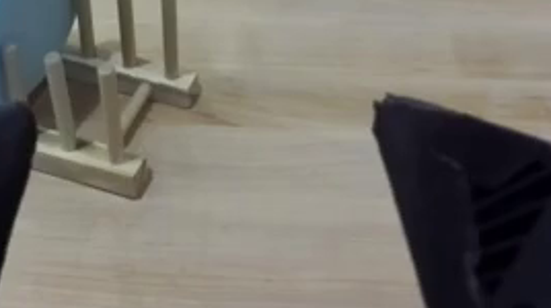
### Let me know the depth of the pale plate. (in millimetres)
331 millimeters.

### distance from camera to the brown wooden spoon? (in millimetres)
Not in frame.

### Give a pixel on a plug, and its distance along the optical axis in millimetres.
No plug in view.

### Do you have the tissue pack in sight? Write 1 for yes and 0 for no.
0

### Camera distance of the surface at column 274, row 288? (in millimetres)
338 millimeters.

